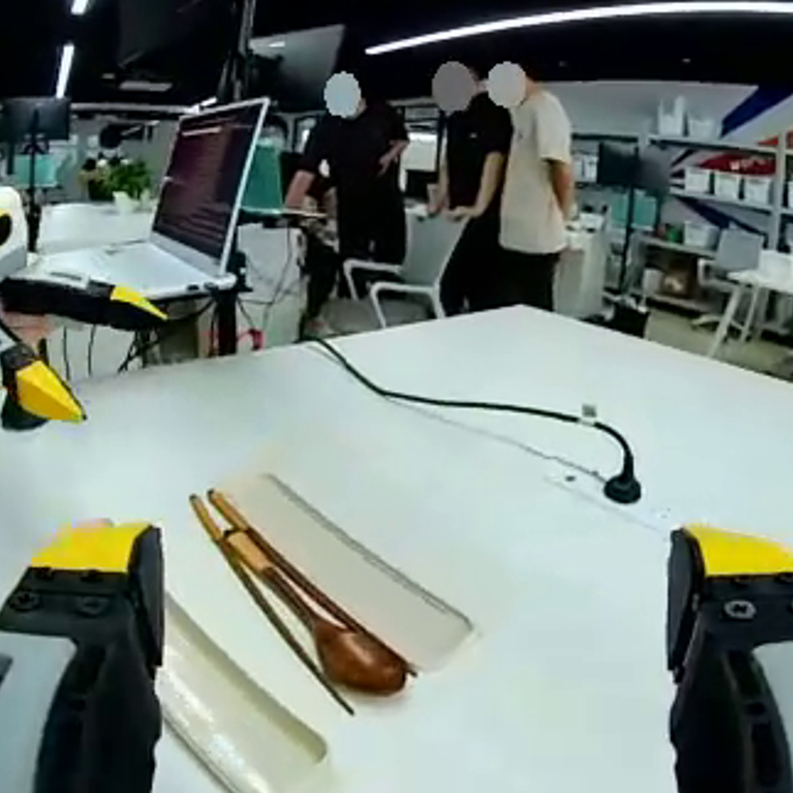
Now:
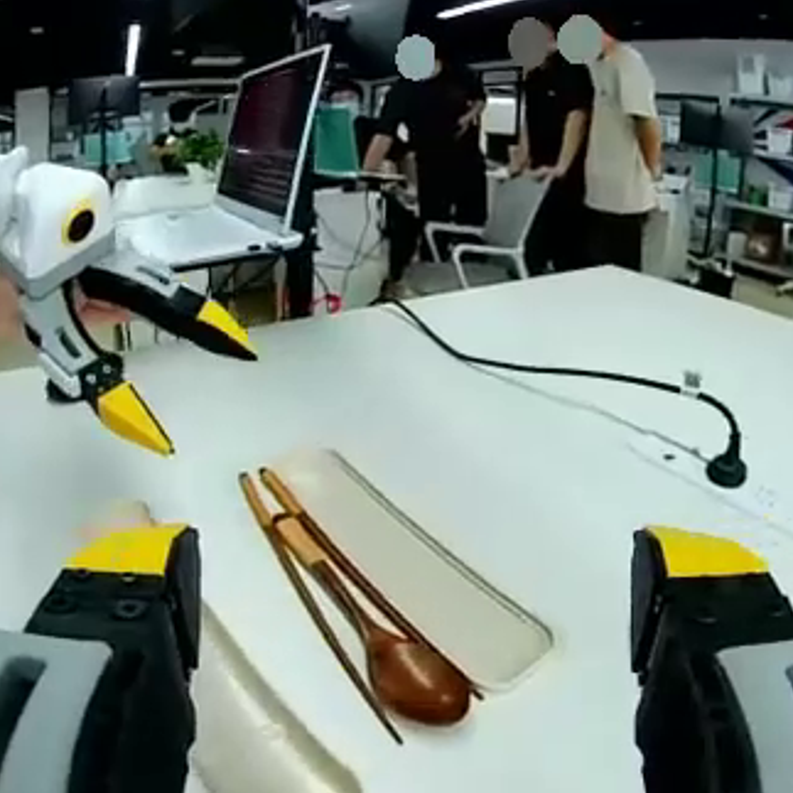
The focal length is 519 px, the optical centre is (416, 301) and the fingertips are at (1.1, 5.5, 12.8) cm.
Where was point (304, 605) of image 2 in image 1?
[257, 603]
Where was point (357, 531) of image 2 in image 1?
[299, 543]
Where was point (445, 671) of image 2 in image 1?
[384, 654]
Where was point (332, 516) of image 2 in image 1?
[276, 531]
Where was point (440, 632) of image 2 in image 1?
[377, 623]
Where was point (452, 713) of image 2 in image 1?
[393, 687]
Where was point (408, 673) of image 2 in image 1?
[353, 656]
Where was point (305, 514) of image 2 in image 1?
[252, 529]
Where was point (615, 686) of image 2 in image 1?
[530, 666]
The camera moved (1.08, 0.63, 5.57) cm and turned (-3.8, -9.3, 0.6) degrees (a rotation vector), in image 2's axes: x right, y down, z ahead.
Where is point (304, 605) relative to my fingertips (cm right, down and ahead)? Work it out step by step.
Same point in image 1: (257, 603)
Lens distortion: too large to triangulate
Depth ~ 25.1 cm
Right of the camera ~ -6.3 cm
Down from the camera ~ 17.1 cm
From the fingertips = (right, down, depth) - fingertips = (-6.3, 17.1, 25.1) - (1.1, 5.5, 12.8) = (-7.4, 11.6, 12.3) cm
Would the fingertips close on that exact spot? no
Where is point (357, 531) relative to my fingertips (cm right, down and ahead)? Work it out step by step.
Same point in image 1: (299, 543)
Lens distortion: too large to triangulate
Depth ~ 31.7 cm
Right of the camera ~ -3.9 cm
Down from the camera ~ 15.2 cm
From the fingertips = (right, down, depth) - fingertips = (-3.9, 15.2, 31.7) - (1.1, 5.5, 12.8) = (-5.0, 9.7, 18.9) cm
Would the fingertips close on that exact spot? no
